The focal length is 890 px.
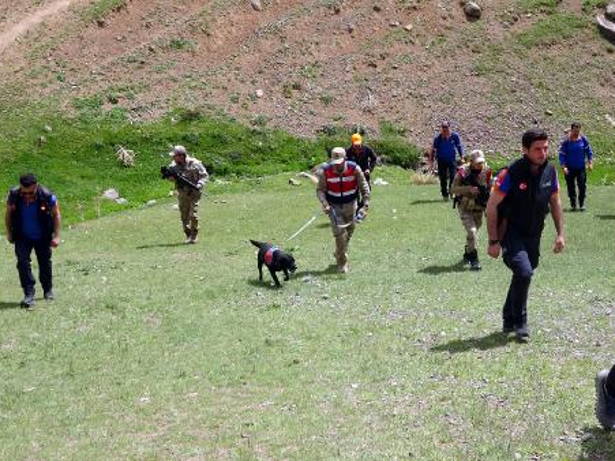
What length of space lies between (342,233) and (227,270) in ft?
8.96

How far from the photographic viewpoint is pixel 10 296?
52.8 feet

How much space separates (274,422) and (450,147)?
61.8 feet

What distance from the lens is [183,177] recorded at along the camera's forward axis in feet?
71.1

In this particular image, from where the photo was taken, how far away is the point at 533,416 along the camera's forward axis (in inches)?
279

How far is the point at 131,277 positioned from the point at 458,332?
855cm

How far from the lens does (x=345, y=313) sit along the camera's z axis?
12.6m

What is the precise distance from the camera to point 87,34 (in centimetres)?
4499

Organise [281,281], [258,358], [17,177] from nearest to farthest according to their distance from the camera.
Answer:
[258,358], [281,281], [17,177]

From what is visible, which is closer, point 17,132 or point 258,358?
point 258,358

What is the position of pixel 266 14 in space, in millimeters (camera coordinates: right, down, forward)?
(-2128, -11276, 46513)

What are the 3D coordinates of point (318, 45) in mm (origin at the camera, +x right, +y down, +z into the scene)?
(545, -9178, 44175)

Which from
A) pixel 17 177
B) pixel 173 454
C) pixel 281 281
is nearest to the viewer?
pixel 173 454

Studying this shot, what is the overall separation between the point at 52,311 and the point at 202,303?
7.91ft

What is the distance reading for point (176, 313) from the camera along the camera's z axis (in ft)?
44.2

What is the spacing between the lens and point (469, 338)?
10.1 meters

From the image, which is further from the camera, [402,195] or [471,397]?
[402,195]

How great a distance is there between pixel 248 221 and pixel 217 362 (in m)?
14.4

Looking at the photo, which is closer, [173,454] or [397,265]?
[173,454]

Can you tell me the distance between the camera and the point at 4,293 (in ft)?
54.0

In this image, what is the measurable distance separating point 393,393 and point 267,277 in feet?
26.9

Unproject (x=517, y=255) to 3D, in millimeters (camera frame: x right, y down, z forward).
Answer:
(2291, 275, 9612)

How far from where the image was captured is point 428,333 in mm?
10688
